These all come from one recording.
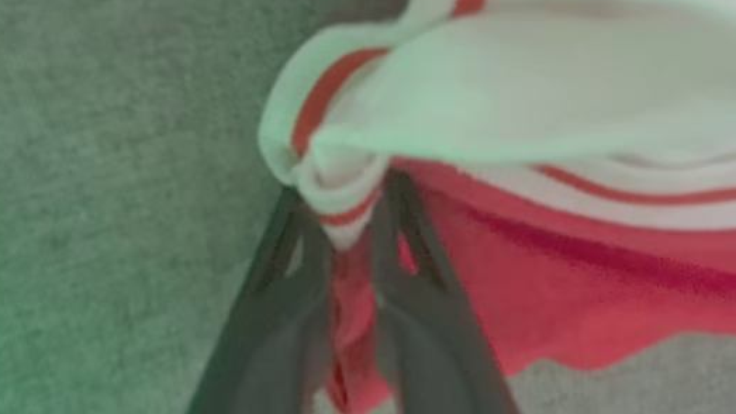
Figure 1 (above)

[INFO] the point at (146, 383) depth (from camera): 10.2 cm
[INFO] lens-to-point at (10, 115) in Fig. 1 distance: 8.1 cm
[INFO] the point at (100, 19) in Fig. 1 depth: 7.8 cm
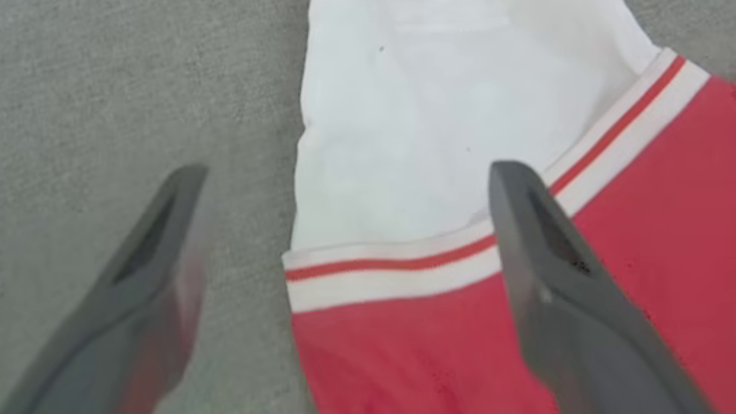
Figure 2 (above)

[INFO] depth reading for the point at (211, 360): 23.4 cm
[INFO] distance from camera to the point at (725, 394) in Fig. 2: 23.0 cm
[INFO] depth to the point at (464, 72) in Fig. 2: 25.8 cm
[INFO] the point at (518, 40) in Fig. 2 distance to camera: 26.3 cm
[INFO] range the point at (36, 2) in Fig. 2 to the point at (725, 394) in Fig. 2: 28.5 cm
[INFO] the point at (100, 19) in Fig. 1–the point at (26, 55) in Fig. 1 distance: 1.0 cm
